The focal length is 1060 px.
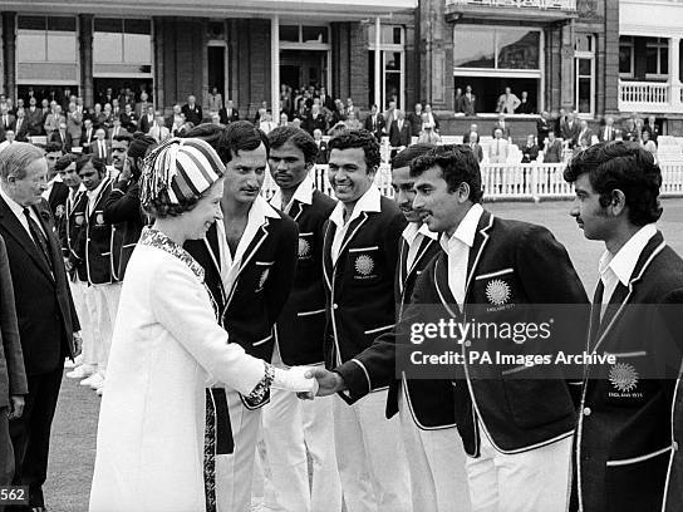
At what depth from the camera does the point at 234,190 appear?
5.10 m

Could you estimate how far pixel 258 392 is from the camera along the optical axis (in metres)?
3.74

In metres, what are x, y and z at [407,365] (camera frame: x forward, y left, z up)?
(4.77, -0.30, -0.49)

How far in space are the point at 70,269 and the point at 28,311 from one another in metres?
4.78

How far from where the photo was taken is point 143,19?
36.3 m

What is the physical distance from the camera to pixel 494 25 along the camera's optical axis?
138 feet

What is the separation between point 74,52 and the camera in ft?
116

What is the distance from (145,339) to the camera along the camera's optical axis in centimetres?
347

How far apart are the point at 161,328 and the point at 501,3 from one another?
39.2m

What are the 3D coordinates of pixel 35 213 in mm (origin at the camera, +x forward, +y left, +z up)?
(5996, 1729, 238)

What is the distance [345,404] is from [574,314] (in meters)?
1.82

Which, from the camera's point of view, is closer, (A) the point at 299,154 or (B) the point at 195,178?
(B) the point at 195,178

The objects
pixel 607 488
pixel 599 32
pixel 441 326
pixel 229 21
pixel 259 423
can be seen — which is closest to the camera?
pixel 607 488

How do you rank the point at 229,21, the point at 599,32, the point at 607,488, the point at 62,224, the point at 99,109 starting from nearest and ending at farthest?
the point at 607,488 < the point at 62,224 < the point at 99,109 < the point at 229,21 < the point at 599,32

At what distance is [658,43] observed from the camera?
48427 millimetres

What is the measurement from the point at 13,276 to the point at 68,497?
141 cm

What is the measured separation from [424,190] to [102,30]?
3353 cm

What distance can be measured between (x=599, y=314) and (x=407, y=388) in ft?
4.27

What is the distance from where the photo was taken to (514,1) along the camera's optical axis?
41.1 meters

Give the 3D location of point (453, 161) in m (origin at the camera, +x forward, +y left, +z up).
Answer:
(4.34, -0.46, 0.39)

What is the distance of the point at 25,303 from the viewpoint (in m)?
5.81

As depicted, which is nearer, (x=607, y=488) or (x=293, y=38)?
(x=607, y=488)

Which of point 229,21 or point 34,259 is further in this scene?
point 229,21
